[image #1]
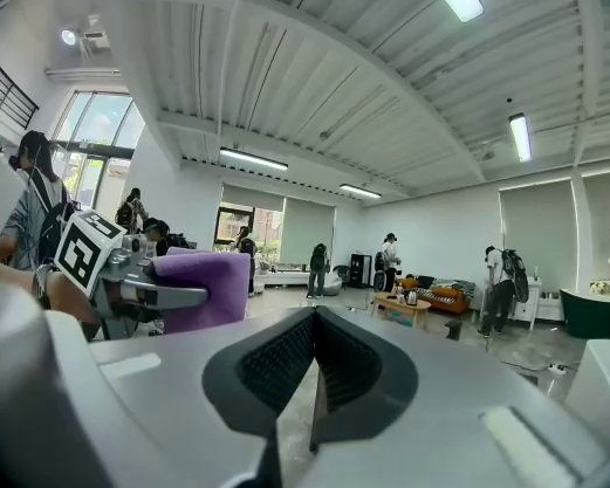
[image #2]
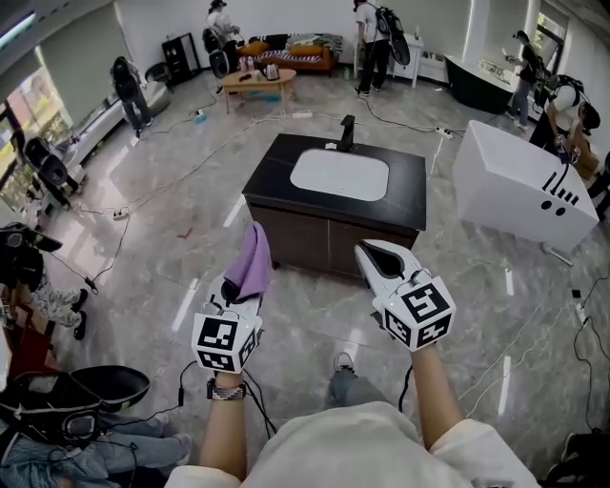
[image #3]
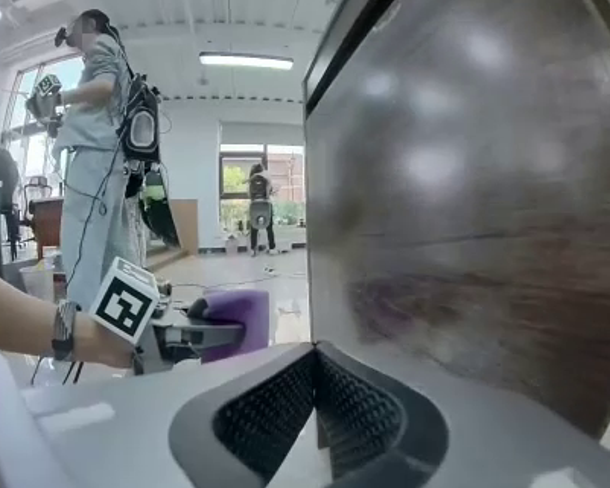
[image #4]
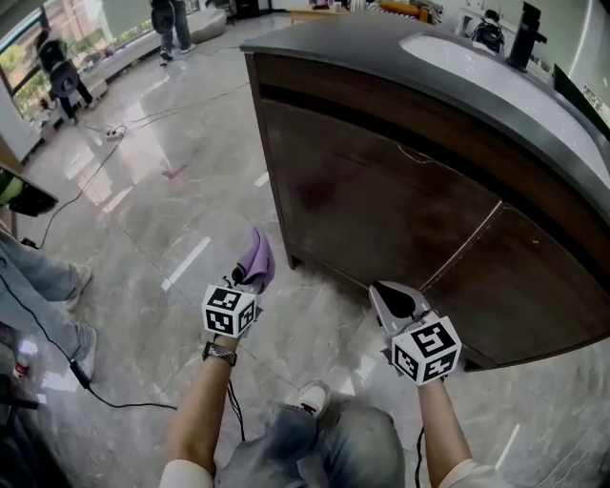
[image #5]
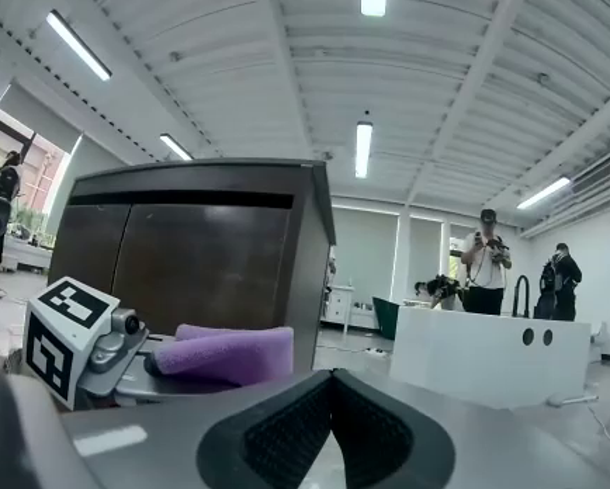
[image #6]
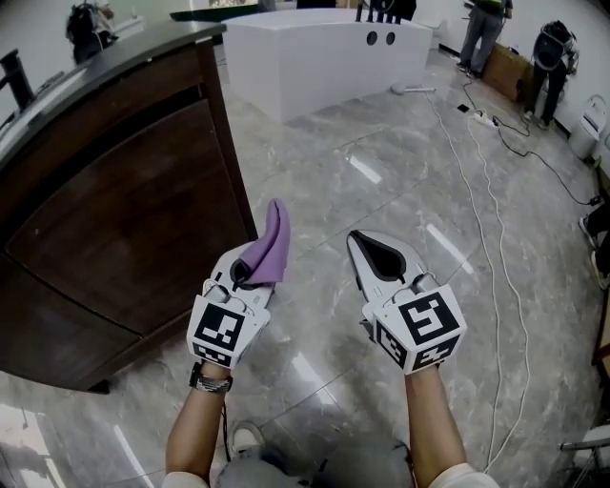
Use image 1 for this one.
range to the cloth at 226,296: 0.22 m.
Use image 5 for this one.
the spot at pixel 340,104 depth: 2.48 m.
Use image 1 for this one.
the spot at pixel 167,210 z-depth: 3.59 m.
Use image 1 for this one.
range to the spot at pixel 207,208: 4.09 m.
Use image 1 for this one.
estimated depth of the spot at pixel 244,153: 2.59 m.
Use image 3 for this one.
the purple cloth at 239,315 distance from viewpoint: 0.31 m.
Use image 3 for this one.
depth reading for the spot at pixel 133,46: 2.00 m.
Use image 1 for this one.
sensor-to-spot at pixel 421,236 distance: 4.02 m.
